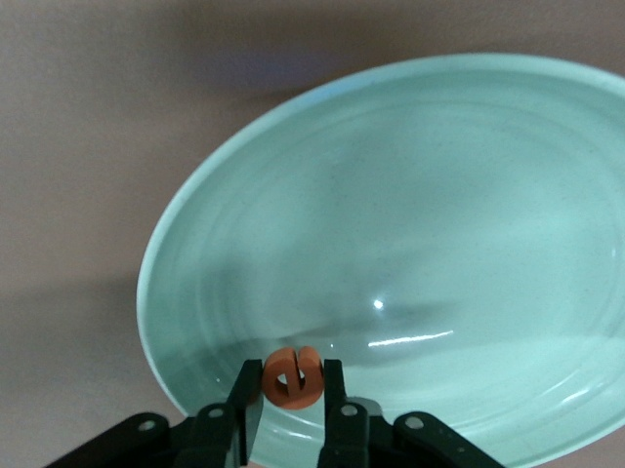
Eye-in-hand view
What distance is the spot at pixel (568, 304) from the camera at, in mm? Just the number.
146
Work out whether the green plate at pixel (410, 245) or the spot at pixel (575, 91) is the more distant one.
green plate at pixel (410, 245)
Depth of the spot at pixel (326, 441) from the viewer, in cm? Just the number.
9.6
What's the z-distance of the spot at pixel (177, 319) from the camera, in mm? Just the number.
134
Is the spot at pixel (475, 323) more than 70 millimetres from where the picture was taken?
Yes.
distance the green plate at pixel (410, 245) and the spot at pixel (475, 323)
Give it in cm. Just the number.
4.9
